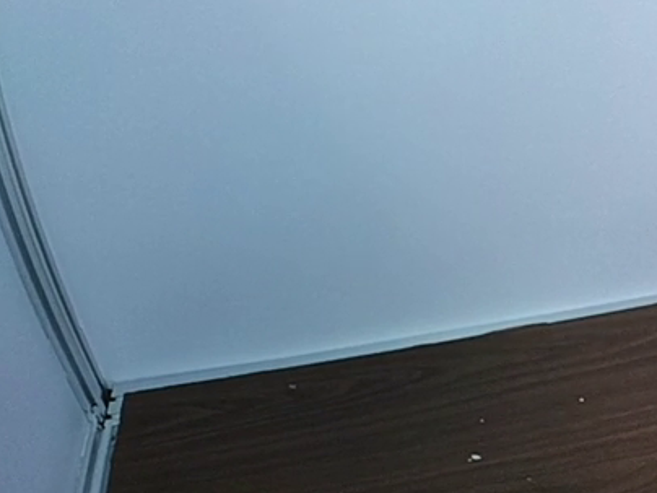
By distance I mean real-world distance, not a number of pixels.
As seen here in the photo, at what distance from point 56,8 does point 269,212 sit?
29.6 cm

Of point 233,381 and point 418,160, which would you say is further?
point 233,381

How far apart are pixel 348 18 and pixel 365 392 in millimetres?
374

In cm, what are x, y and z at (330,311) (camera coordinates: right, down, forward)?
(0.3, 7.4, 61.9)

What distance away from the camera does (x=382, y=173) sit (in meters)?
0.55

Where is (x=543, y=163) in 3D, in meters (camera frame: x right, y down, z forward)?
(0.232, -0.095, 0.563)

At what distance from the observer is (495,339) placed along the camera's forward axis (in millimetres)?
611

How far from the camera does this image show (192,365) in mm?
630

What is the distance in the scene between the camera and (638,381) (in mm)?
516

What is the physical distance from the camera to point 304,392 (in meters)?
0.57

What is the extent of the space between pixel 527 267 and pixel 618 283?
0.482ft

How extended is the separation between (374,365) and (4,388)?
0.39 meters

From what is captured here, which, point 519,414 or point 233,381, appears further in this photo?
point 233,381

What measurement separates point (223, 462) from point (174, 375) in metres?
0.16

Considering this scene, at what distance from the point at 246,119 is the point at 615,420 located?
470 millimetres

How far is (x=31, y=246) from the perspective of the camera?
522 millimetres

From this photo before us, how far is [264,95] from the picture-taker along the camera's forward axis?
0.51 metres

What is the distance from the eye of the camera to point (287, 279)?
1.947 ft

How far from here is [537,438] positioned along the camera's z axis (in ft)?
1.55

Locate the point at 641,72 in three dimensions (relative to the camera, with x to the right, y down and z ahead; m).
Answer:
(0.338, -0.206, 0.521)
